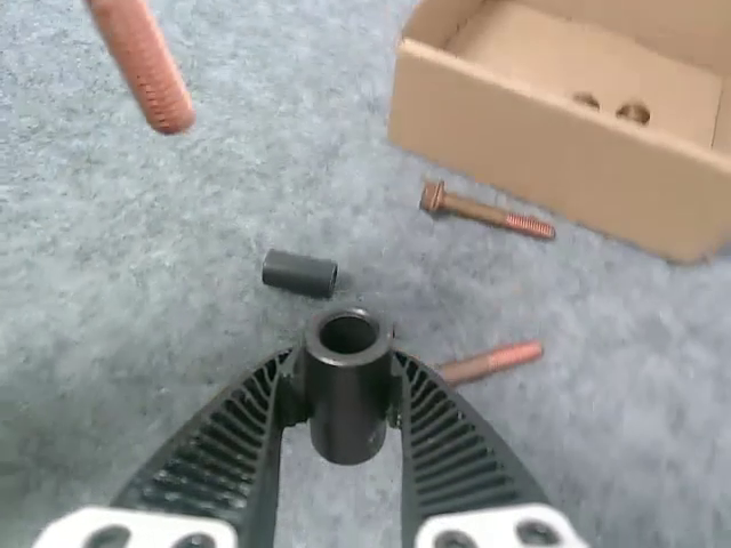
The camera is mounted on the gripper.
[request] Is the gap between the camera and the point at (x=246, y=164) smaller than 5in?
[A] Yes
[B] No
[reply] B
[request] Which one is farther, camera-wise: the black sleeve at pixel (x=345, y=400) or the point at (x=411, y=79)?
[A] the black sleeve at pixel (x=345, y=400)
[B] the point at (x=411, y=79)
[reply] B
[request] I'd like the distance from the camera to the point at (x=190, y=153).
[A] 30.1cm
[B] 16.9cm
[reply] A
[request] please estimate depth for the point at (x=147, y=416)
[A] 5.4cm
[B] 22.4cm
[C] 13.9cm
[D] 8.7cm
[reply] B
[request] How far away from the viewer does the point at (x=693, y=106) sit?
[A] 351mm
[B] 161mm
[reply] A
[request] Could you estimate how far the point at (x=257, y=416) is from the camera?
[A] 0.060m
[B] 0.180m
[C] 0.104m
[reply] C
